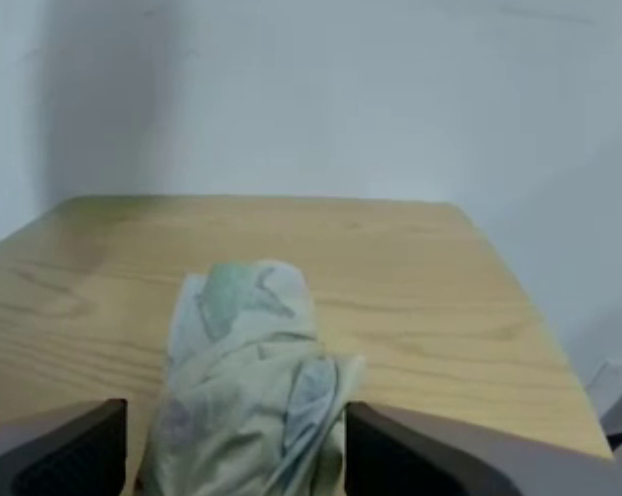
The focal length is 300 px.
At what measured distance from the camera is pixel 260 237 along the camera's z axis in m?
0.310

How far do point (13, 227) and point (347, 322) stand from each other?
0.728 m

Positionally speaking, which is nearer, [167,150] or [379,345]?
[379,345]

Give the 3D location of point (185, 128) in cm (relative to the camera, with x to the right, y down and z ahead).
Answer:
(-16.4, -16.5, 37.5)

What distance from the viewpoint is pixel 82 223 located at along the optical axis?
0.341m

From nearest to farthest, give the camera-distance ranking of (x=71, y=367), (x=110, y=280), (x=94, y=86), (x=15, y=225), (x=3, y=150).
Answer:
(x=71, y=367) < (x=110, y=280) < (x=94, y=86) < (x=3, y=150) < (x=15, y=225)

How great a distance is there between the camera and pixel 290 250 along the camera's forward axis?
0.958 ft

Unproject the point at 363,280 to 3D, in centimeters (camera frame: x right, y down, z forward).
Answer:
(4.4, 2.6, 25.6)

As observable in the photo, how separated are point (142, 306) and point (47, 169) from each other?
41.9cm

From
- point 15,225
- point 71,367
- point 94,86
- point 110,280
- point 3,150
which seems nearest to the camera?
point 71,367

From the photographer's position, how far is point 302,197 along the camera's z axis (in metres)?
0.410

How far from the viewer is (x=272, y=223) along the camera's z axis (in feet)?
1.112

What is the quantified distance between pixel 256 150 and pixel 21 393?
14.34 inches

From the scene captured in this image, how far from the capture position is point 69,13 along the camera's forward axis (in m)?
0.279

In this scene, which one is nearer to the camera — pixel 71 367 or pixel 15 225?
pixel 71 367

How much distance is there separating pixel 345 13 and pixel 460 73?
0.482 feet

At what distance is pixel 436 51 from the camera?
0.318m

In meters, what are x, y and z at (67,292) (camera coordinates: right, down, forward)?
(-0.221, 0.041, 0.221)

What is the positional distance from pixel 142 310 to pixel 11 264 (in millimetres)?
225

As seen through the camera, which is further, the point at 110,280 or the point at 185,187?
the point at 185,187

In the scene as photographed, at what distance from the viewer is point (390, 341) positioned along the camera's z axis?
7.94 inches

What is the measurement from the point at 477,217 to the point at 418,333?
10.92 inches

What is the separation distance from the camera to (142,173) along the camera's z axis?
409 mm
